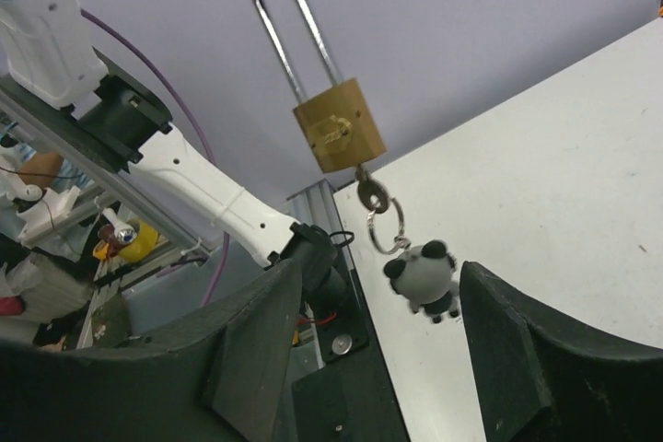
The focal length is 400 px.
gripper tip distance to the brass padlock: 6 cm
